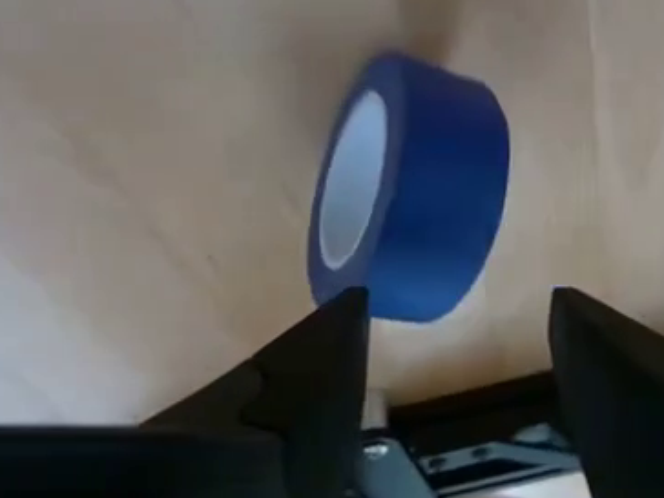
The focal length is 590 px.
Compute the x-y correction (tool frame, no approach) needed to point the gripper at the solid blue tape roll at (411,186). Roughly is fine. Don't use digits. Left: one centimetre, then up: two centimetres
Compute the depth of the solid blue tape roll at (411,186) in camera coordinates. Roughly is fine. Don't use digits. Eleven centimetres
